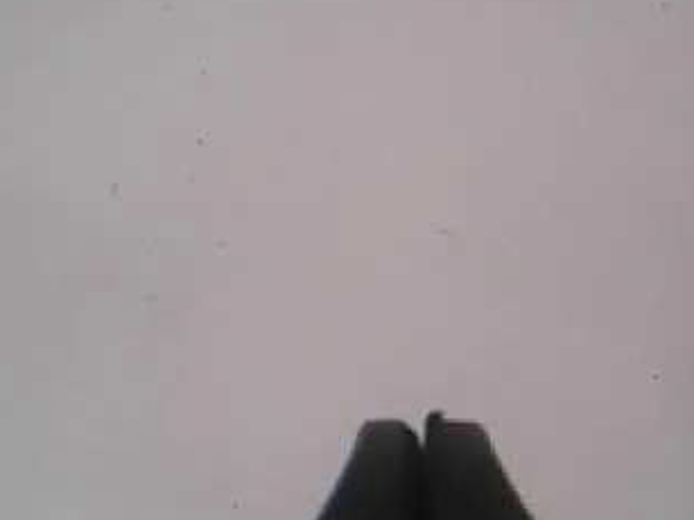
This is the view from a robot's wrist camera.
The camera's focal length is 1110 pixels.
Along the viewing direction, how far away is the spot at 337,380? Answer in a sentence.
The camera is 13.3 inches from the spot at 337,380.
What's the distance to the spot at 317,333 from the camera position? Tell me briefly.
Roughly 13.6 inches from the viewpoint.
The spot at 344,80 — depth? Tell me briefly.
15.4 inches, roughly.
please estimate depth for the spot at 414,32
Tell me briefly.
Close to 15.8 inches.
